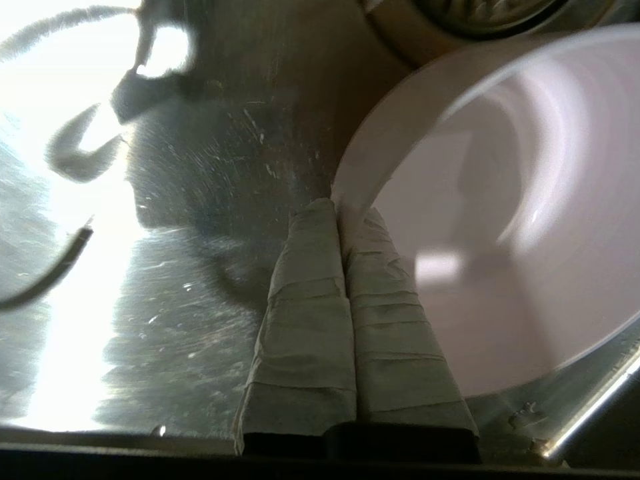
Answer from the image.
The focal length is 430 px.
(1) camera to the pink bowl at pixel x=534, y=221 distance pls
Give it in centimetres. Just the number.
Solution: 20.3
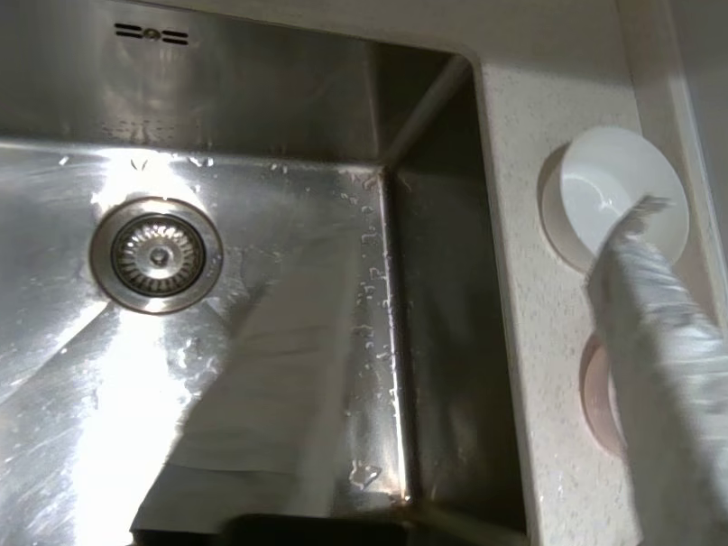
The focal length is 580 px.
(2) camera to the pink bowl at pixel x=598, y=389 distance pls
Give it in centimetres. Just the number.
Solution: 42.2
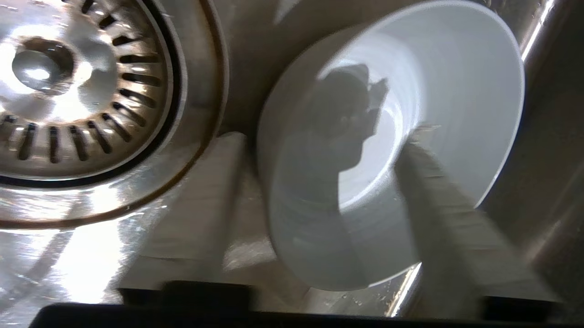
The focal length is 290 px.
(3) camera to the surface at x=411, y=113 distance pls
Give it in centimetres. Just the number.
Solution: 18.0
